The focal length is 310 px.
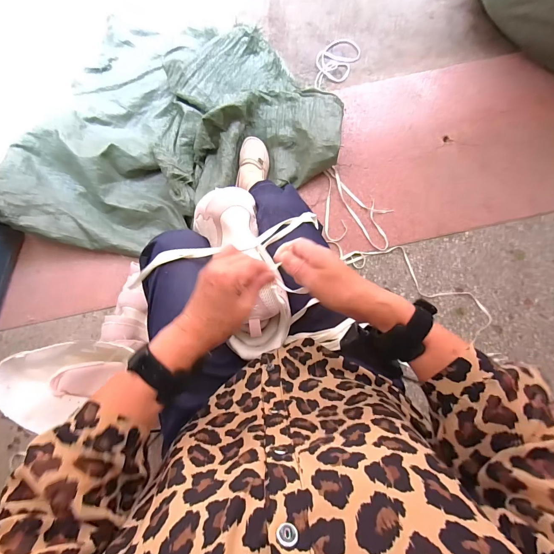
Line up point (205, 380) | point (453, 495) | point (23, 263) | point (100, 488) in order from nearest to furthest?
point (453, 495) → point (100, 488) → point (205, 380) → point (23, 263)

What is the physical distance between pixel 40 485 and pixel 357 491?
0.225 meters

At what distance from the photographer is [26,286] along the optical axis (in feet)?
2.946

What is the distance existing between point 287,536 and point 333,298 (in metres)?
0.186

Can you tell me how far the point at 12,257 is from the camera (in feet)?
2.871

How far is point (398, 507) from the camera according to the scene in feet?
0.589

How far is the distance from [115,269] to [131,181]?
26.1 centimetres

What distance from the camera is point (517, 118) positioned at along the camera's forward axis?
946 mm

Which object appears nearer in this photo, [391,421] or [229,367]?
[391,421]

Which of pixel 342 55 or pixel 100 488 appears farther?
pixel 342 55

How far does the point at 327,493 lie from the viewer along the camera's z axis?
19.4 cm

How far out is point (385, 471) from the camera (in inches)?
7.97

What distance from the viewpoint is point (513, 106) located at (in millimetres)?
944

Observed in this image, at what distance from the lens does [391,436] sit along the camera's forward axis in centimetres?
24.5

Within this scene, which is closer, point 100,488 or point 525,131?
point 100,488

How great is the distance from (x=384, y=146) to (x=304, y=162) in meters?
0.262

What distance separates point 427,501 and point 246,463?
12.7cm

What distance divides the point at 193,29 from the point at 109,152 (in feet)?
1.573

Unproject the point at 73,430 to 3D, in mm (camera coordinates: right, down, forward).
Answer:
(-167, 126, 253)

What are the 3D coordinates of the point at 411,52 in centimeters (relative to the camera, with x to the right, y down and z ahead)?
(42.7, -71.5, 98.1)

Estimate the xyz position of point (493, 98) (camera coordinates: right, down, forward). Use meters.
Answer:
(0.668, -0.548, 0.948)

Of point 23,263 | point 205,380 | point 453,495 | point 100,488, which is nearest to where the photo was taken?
point 453,495

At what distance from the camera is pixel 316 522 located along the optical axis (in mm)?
181
